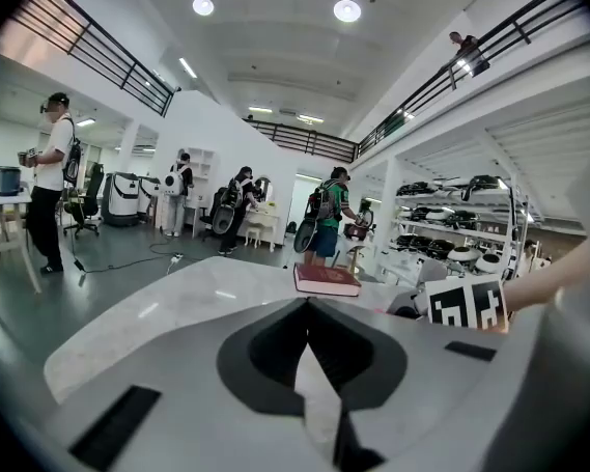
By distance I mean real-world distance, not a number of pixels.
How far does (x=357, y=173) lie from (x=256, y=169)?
10.045 feet

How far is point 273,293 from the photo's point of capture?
18.10 inches

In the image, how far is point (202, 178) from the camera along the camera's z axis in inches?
128.03

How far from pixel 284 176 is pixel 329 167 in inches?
86.98

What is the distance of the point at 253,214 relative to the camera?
3176mm

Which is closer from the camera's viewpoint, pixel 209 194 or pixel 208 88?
pixel 209 194

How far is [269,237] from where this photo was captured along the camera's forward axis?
3437mm

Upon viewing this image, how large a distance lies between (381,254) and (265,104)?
8.11 meters

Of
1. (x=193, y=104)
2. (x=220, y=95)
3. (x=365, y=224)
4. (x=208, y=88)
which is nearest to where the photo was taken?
(x=365, y=224)

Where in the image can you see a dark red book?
[325, 280]

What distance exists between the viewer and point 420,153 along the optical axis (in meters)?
2.02

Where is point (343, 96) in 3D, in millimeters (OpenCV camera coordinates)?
(1907, -5567, 4730)

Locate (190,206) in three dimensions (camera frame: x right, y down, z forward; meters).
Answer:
(-2.272, -0.591, 3.028)

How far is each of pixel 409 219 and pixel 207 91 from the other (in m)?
7.95

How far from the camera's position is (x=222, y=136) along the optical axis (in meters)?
3.13

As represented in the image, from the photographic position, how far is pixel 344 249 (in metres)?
2.01

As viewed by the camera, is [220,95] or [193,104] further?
[220,95]

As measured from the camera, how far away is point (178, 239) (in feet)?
9.05
